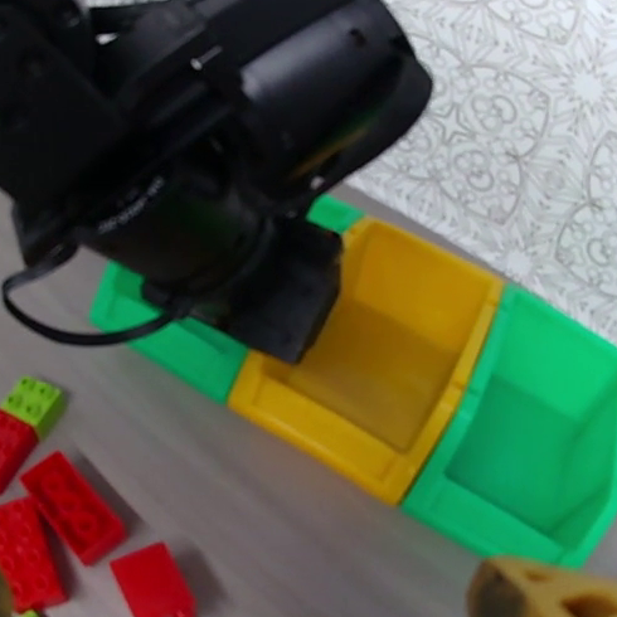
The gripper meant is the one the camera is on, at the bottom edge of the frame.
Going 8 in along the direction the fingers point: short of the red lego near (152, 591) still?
nope

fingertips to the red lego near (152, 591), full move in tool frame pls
left: 4.9 cm, down: 13.8 cm, forward: 9.7 cm

